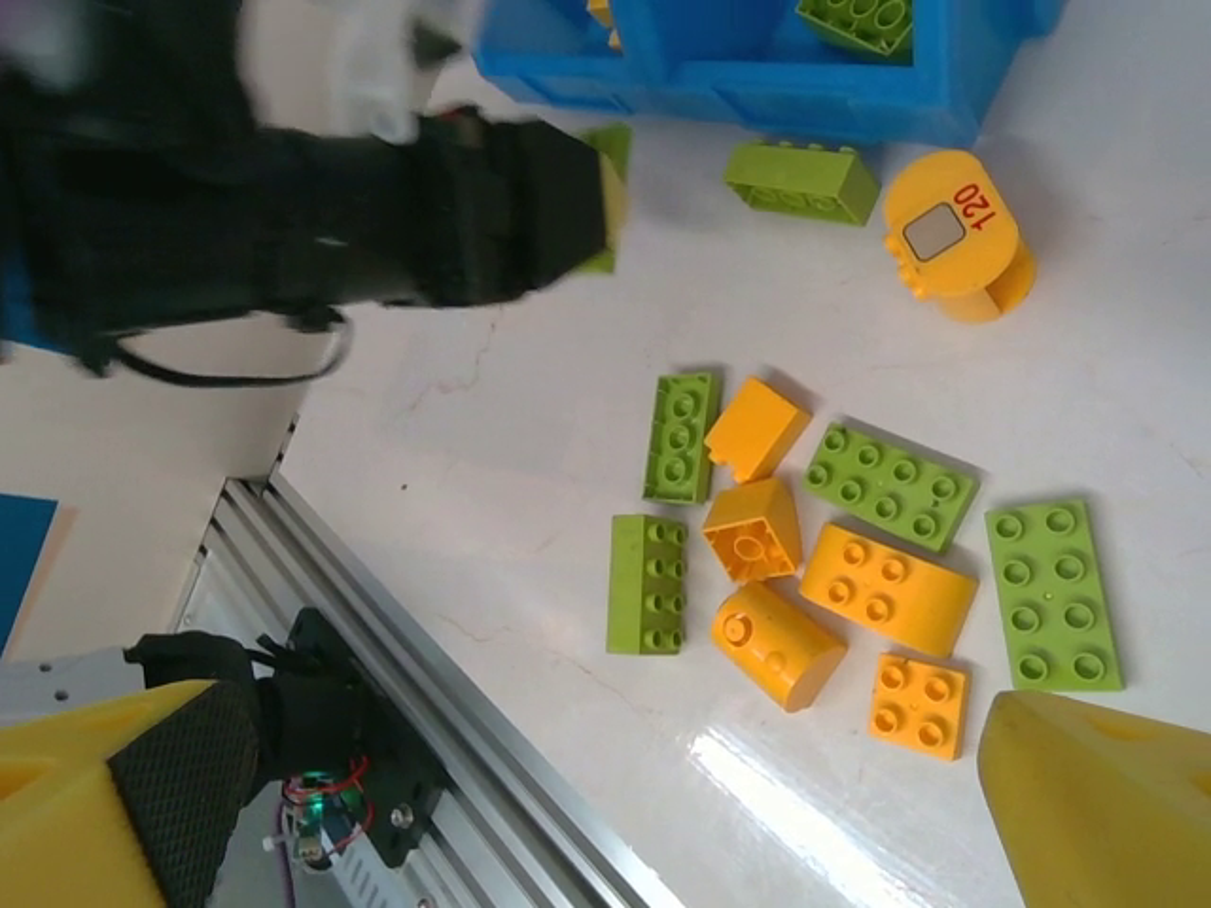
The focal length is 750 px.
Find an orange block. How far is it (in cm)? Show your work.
Position in the image: (780, 647)
Endpoints: (722, 605), (824, 683)
Apparent span = √((824 − 722)² + (683 − 605)²) = 128 px
Physical span ≈ 5.1 cm
Depth = focal length × physical span ÷ apparent span = 750 × 5.1 ÷ 128 = 29.9 cm
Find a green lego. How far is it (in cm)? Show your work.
Position in the image: (649, 547)
Endpoints: (644, 652), (650, 516)
Apparent span = √((650 − 644)² + (652 − 516)²) = 136 px
Physical span ≈ 6.1 cm
Depth = focal length × physical span ÷ apparent span = 750 × 6.1 ÷ 136 = 33.6 cm
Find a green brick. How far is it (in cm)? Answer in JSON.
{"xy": [1045, 557], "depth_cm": 25.7}
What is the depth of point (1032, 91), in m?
0.300
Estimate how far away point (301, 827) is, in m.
0.483
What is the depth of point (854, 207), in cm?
32.5
